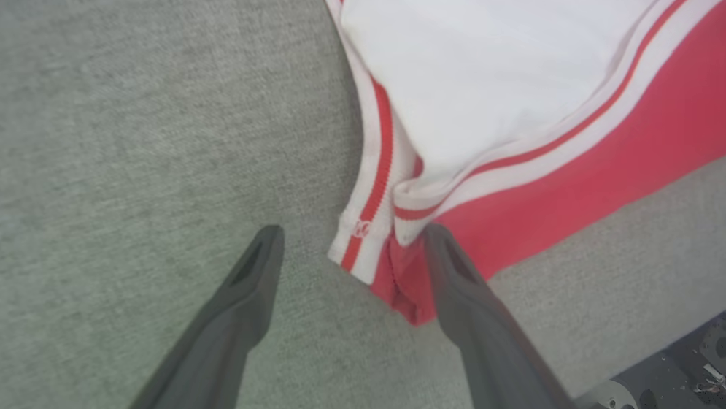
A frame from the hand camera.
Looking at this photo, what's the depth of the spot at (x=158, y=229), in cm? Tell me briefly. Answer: The camera is 10.6 cm from the spot at (x=158, y=229).
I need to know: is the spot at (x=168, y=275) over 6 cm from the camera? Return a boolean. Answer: true
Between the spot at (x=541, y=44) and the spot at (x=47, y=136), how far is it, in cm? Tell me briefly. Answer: ~15.9 cm
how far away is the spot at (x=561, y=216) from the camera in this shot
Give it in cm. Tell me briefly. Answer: 13.2 cm, roughly.
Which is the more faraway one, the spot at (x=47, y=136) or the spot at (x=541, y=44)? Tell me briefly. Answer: Looks like the spot at (x=541, y=44).
